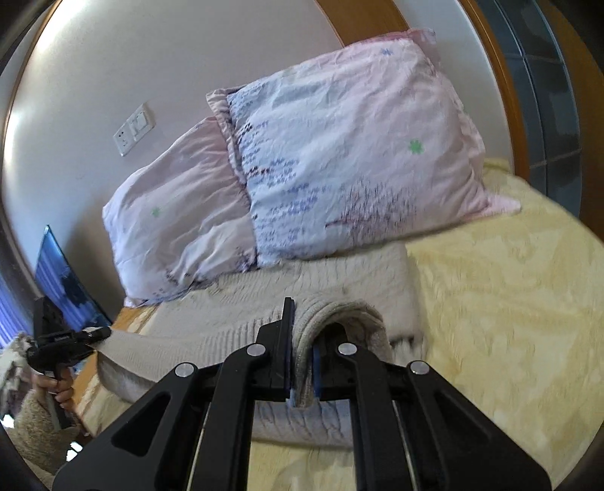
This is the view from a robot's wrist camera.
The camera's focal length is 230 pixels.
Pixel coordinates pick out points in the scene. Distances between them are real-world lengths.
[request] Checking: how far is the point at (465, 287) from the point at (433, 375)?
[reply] approx. 8.1 inches
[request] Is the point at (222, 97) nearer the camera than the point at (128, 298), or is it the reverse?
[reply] the point at (222, 97)
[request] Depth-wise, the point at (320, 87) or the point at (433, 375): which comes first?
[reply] the point at (433, 375)
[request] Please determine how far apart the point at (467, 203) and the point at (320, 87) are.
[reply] approx. 11.9 inches
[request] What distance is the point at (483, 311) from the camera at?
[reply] approx. 6.9 inches
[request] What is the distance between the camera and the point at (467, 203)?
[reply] approx. 11.4 inches
